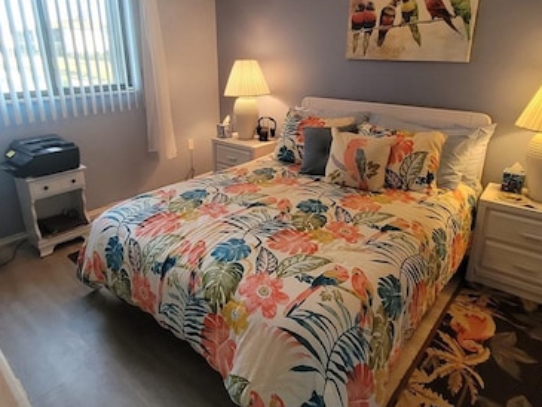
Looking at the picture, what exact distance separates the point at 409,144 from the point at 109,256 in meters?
1.79

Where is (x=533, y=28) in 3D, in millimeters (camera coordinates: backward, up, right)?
(-2145, 1044, 1556)

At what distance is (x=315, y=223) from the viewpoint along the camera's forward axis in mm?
1796

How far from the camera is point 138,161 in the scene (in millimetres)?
3399

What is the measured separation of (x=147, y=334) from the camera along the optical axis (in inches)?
77.1

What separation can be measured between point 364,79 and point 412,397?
2.15 m

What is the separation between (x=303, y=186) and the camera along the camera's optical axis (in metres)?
2.27

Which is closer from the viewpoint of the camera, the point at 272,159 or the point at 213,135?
the point at 272,159

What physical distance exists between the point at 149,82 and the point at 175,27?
61 cm

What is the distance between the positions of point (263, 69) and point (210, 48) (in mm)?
663

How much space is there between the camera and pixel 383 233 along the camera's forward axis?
1.72 meters

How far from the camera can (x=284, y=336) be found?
1221mm

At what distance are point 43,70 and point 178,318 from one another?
87.1 inches

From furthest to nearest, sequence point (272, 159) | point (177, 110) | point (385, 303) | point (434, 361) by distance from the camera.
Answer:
point (177, 110) > point (272, 159) > point (434, 361) > point (385, 303)

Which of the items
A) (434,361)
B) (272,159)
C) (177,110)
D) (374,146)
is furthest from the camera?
(177,110)

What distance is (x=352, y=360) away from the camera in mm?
1276

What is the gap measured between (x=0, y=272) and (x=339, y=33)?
297cm

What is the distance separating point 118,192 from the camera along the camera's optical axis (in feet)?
10.9

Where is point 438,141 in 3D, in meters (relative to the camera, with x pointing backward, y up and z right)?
(-2.28, 0.39, 1.03)

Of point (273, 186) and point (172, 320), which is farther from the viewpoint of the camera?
point (273, 186)

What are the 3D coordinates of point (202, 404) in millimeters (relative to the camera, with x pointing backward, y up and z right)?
(-1615, -820, -285)

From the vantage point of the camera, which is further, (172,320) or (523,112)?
(523,112)

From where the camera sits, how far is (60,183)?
2642 mm
